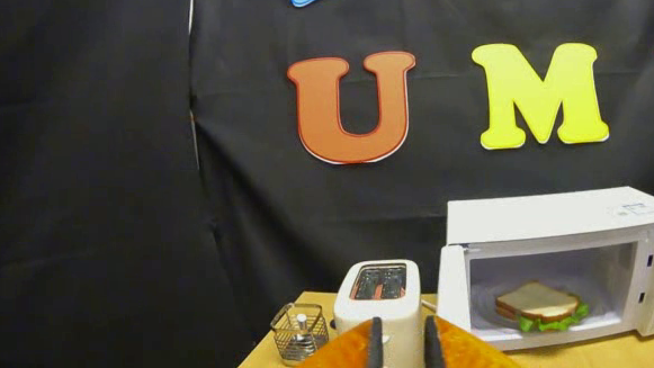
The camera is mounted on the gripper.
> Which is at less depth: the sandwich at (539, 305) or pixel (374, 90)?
That would be the sandwich at (539, 305).
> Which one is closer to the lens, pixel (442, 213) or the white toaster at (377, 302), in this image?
I'd say the white toaster at (377, 302).
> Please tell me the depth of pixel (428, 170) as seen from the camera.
785 millimeters, roughly.
